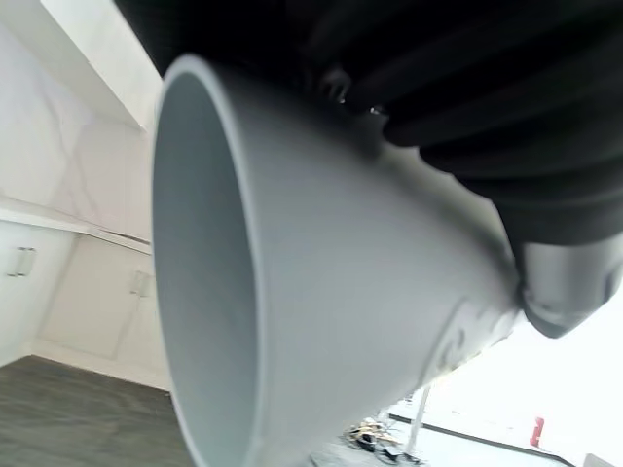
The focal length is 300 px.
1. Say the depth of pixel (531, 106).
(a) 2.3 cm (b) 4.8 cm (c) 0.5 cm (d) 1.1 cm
b
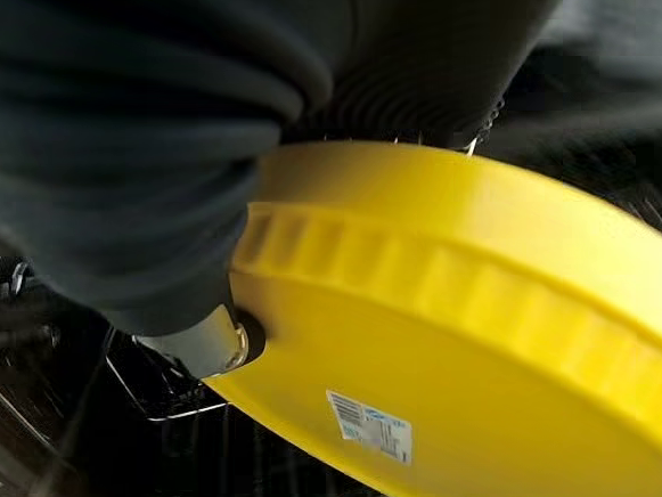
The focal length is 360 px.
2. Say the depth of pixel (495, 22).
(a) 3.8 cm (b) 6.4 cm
b
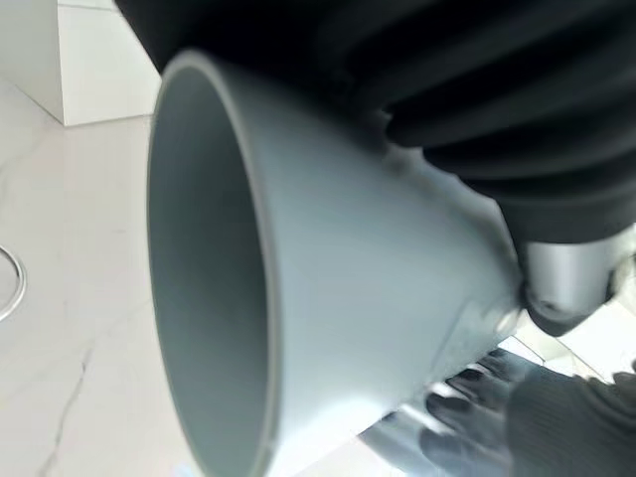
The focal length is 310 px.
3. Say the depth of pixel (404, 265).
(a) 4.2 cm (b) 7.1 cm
b
